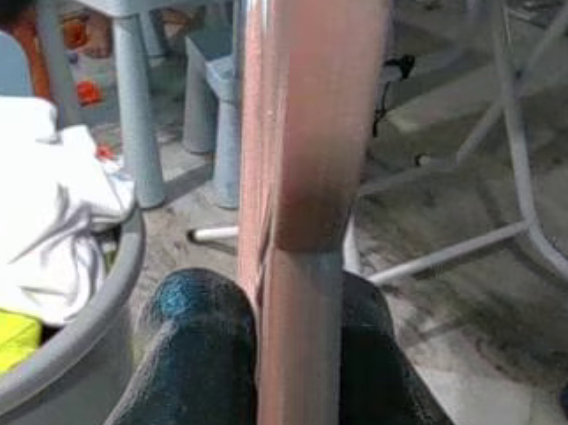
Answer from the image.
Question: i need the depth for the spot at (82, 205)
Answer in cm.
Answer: The camera is 46.5 centimeters from the spot at (82, 205).

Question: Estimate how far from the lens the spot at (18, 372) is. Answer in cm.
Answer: About 37.3 centimeters from the camera.

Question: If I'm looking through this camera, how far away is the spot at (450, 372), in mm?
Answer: Close to 1204 millimeters.

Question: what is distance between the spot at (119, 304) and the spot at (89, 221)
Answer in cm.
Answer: 6.8 centimeters or so.

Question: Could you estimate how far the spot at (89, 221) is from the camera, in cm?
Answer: I'd estimate 46.9 centimeters.

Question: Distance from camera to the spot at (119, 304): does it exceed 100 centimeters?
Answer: no

